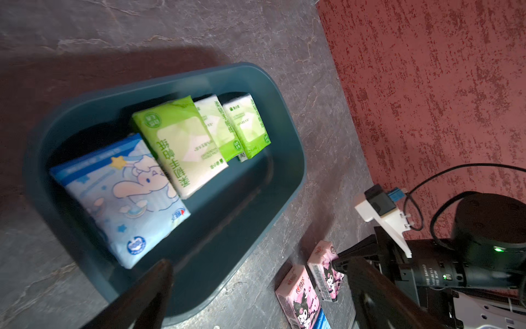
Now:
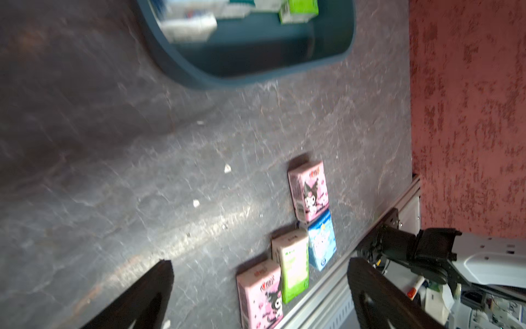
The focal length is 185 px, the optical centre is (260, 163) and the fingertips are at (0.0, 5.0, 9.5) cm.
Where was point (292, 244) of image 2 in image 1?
out of view
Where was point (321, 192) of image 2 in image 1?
[311, 299]
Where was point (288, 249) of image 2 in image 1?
out of view
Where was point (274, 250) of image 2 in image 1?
out of view
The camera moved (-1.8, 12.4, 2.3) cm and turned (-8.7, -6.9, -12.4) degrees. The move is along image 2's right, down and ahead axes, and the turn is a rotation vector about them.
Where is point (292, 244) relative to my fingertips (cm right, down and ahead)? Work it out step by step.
Match in image 1: out of view, so can't triangulate
Depth ≈ 24.6 cm
Right of the camera ≈ 4.2 cm
Down from the camera ≈ 10.1 cm
From the fingertips = (right, down, depth) - fingertips = (4.2, 10.1, 24.6) - (0.0, 5.0, 9.5) = (4.2, 5.1, 15.1) cm
Between the fingers? no
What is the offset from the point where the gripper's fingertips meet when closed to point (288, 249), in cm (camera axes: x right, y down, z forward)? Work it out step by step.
Match in image 1: out of view, so can't triangulate
Depth ≈ 24.0 cm
Right of the camera ≈ 3.6 cm
Down from the camera ≈ 10.4 cm
From the fingertips = (right, down, depth) - fingertips = (3.6, 10.4, 24.0) - (0.0, 5.0, 9.5) = (3.6, 5.4, 14.5) cm
Between the fingers? no
